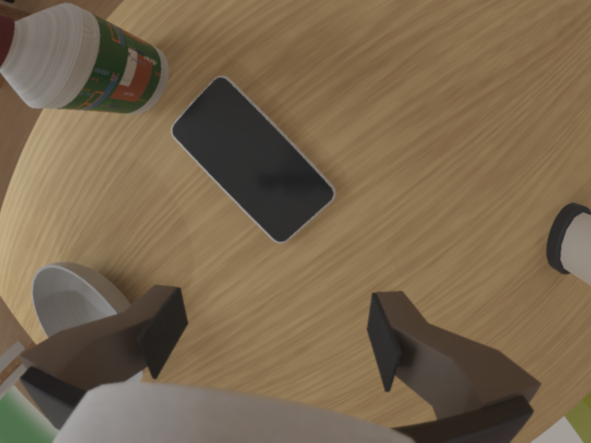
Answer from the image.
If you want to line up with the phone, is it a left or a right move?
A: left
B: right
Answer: A
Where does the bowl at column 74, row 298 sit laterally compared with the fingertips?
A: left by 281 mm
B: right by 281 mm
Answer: A
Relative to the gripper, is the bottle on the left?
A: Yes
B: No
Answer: A
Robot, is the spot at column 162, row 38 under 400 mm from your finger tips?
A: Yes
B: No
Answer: A
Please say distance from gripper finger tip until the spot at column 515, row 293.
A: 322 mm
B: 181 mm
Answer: A
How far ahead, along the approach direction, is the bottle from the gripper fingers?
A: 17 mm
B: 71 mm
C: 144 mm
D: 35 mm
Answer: D
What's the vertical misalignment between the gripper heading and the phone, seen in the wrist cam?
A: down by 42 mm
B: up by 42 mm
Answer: B
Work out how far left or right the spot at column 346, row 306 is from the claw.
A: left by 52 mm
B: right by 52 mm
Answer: B
